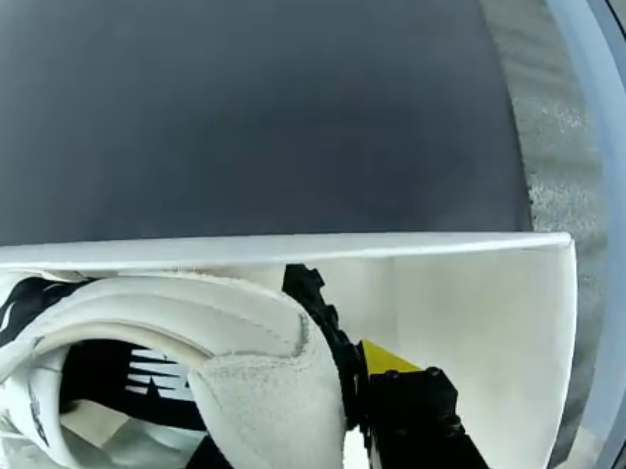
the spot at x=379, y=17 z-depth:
190 mm.
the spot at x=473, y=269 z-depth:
93 mm.
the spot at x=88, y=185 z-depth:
187 mm.
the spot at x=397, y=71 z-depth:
189 mm.
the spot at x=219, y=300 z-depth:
75 mm.
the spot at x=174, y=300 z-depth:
72 mm.
